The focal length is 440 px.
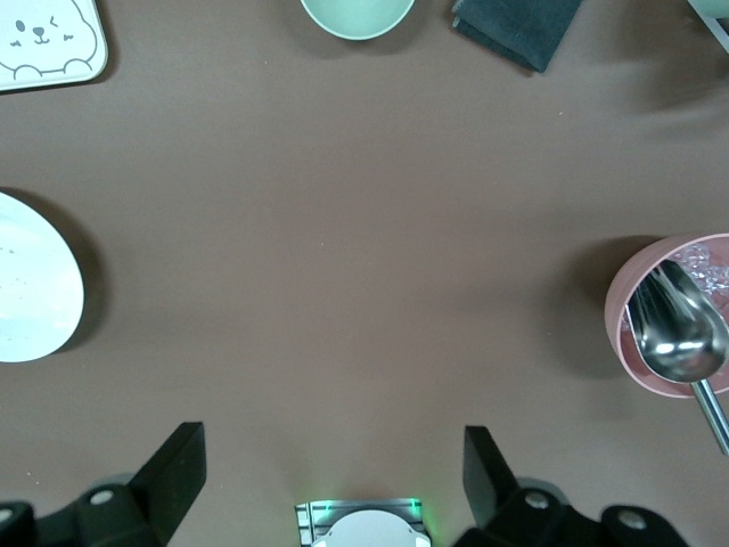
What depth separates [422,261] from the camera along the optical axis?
54.9 centimetres

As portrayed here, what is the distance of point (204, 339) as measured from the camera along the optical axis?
0.583 m

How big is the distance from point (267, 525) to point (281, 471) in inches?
4.40

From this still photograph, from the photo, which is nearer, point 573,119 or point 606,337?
point 573,119

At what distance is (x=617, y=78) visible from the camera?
48.2 cm

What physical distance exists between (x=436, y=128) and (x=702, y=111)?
0.300 meters

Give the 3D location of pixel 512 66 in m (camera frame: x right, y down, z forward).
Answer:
(0.158, -0.228, 0.478)

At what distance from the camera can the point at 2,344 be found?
56.3 centimetres

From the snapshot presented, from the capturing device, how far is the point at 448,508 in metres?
0.676

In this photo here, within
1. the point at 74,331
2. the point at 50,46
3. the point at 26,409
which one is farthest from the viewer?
the point at 26,409

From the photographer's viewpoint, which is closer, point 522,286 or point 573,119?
point 573,119

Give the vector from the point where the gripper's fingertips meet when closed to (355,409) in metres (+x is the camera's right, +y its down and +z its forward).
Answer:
(-0.005, 0.129, 0.454)

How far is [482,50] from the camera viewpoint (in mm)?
473

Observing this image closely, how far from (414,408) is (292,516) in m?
0.270

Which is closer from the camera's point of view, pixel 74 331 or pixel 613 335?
pixel 613 335

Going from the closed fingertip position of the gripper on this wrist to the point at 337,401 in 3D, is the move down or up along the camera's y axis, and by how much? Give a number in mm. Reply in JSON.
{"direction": "down", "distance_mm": 116}

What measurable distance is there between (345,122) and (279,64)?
9.3 cm

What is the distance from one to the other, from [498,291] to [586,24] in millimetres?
310

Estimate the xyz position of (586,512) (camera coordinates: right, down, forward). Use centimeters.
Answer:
(33.9, 36.8, 67.7)

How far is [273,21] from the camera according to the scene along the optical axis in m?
0.464

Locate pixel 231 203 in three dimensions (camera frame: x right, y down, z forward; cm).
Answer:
(-16.2, -8.6, 52.5)

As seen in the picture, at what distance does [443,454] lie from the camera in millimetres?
642

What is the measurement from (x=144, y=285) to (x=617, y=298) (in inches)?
22.54

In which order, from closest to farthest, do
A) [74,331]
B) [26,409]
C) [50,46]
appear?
[50,46], [74,331], [26,409]

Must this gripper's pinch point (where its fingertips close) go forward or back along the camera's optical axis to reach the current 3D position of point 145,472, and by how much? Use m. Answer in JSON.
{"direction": "back", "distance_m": 0.047}

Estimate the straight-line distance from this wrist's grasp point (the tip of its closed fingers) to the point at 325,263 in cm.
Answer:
39.5

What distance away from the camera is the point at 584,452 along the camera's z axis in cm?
64.2
